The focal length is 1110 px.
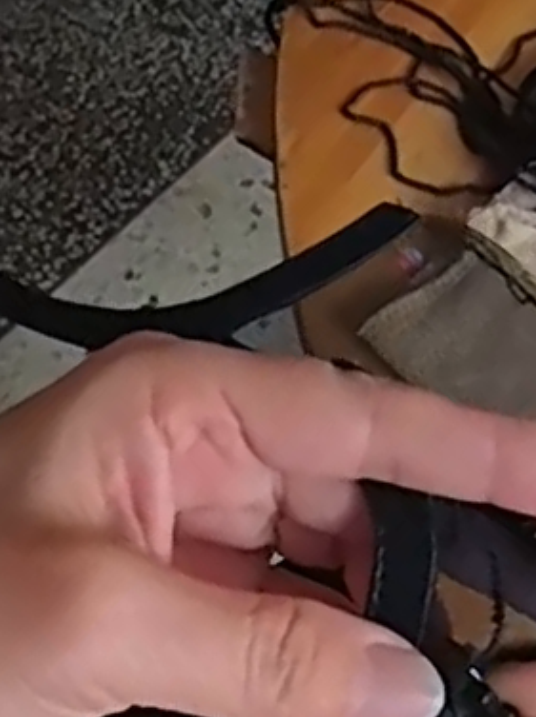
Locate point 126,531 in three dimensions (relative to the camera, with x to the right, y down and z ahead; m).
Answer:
(-0.023, 0.028, 0.182)

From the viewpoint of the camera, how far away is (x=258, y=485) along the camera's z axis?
198 millimetres

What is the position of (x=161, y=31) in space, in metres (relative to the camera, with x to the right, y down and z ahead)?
(-0.149, -0.455, 1.526)

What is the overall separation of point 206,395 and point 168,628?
1.55 inches

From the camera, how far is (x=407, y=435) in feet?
0.60

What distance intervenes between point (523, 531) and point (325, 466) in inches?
1.40

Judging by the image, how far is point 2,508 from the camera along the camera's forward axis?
177 millimetres

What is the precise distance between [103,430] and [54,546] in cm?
2.4

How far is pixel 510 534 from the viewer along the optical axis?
0.19 meters

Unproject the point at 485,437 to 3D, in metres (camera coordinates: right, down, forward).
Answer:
(0.036, 0.013, 0.181)

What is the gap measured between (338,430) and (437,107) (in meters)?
0.34

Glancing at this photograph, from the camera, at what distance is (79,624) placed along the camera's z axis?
0.530ft

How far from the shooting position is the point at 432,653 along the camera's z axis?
0.18 metres

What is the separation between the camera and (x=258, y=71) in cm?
51.9

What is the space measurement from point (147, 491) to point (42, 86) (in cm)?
135.4

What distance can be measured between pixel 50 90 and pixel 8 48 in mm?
103

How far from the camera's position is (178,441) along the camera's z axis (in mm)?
186

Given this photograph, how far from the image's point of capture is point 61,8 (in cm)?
153.0
